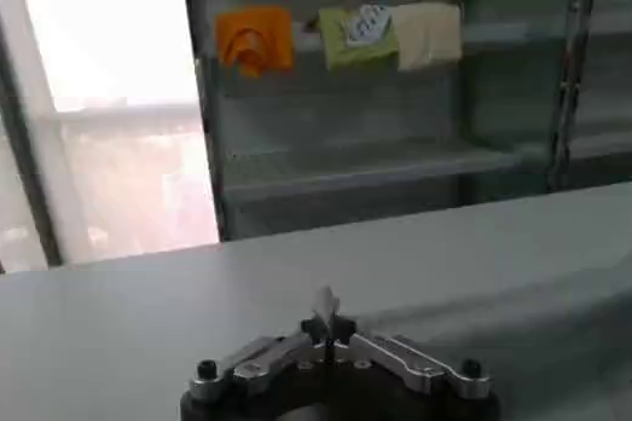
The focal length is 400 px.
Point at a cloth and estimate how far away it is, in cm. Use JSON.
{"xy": [254, 40], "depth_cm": 94.3}
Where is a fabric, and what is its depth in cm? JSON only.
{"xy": [345, 55], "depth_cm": 100.0}
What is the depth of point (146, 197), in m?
1.617
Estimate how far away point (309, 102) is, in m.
1.403
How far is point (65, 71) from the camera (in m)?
1.434
